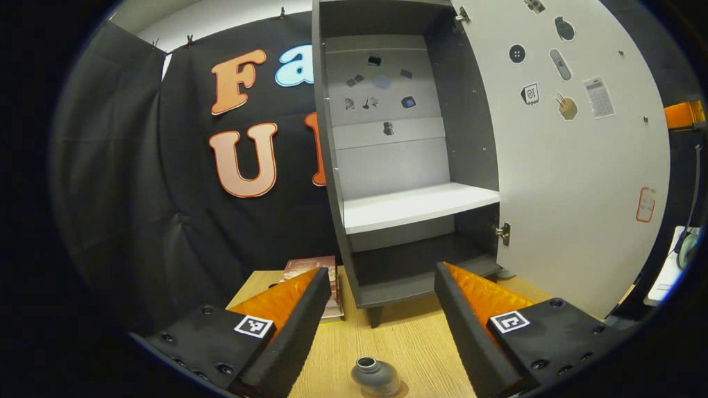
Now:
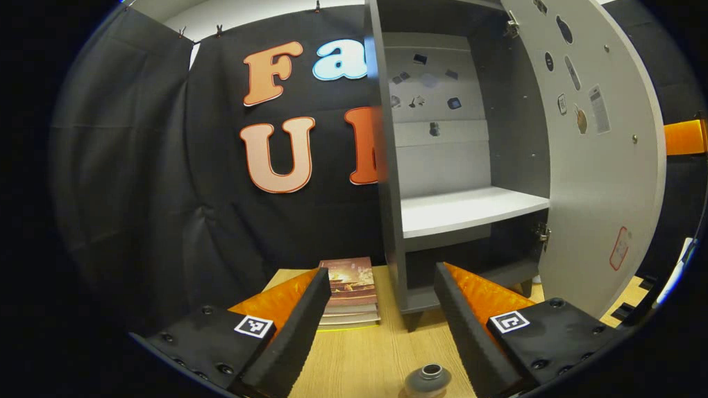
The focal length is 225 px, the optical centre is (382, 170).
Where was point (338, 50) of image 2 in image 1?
[299, 56]
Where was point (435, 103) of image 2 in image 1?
[389, 103]
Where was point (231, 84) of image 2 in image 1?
[200, 94]
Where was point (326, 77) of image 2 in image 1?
[288, 83]
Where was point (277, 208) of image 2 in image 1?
[248, 212]
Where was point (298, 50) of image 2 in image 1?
[261, 58]
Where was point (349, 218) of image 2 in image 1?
[314, 219]
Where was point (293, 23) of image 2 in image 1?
[258, 31]
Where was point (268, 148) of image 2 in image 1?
[236, 155]
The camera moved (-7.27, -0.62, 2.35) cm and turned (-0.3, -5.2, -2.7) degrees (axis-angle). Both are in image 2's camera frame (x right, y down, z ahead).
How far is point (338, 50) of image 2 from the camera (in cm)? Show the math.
Same point in image 1: (299, 56)
Lens distortion: too large to triangulate
Depth by eye ≈ 81.5 cm
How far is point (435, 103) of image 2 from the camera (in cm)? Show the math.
Same point in image 1: (389, 103)
Lens distortion: too large to triangulate
Depth by eye ≈ 66.1 cm
